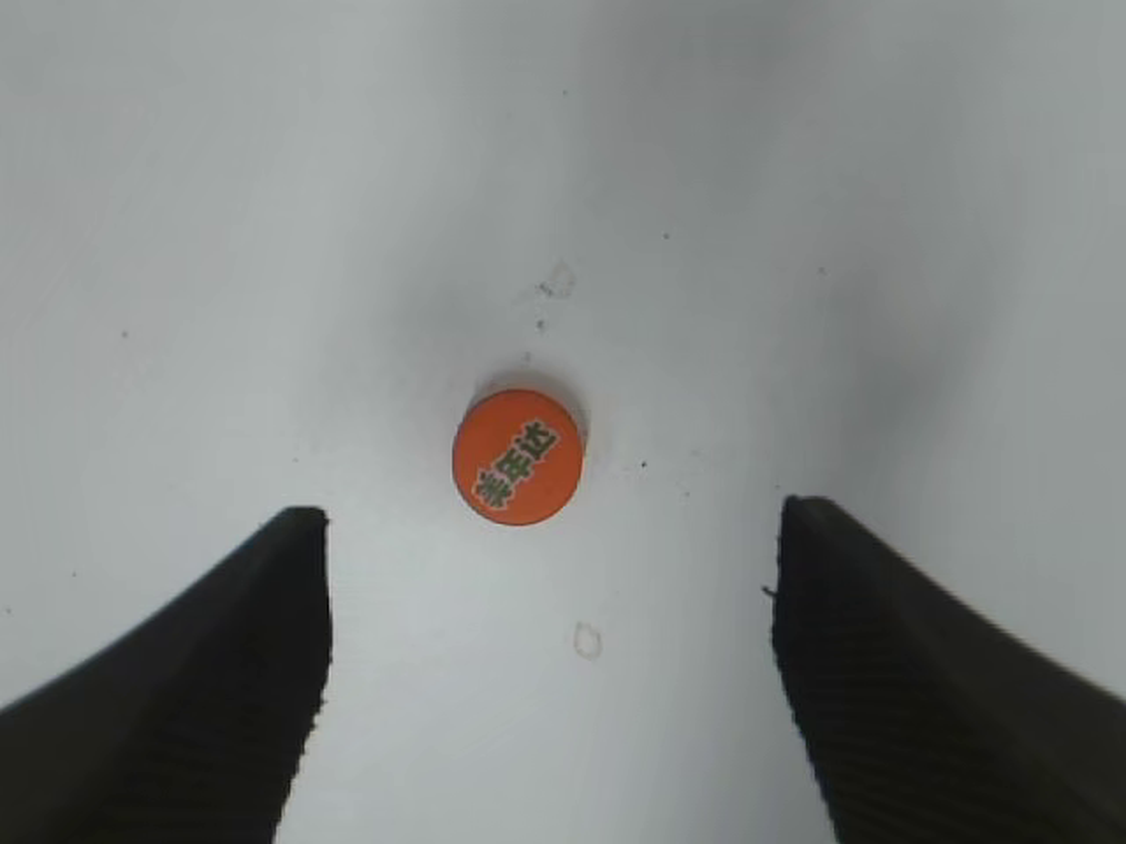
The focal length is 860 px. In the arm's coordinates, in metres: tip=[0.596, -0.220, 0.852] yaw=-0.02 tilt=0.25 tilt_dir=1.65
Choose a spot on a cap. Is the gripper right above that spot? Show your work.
Cap: pixel (516, 454)
Going straight down, the gripper lands at: (560, 461)
Gap right in the picture ~ -0.009 m
Gap up in the picture ~ 0.001 m
Picture right, in the arm's axes = (cos(yaw), sin(yaw)) = (cos(-0.02), sin(-0.02)) = (1.000, -0.020)
Picture up, in the arm's axes = (-sin(yaw), cos(yaw)) = (0.020, 1.000)
Move = gap right * picture right + gap up * picture up = -0.009 * (1.000, -0.020) + 0.001 * (0.020, 1.000) = (-0.009, 0.001) m
Target = tip + move = (0.596, -0.220) + (-0.009, 0.001) = (0.587, -0.219) m
Distance to move = sqrt((-0.009)**2 + 0.001**2) = 0.009 m
Lined up (within 0.02 m)? 0.009 < 0.02, so yes
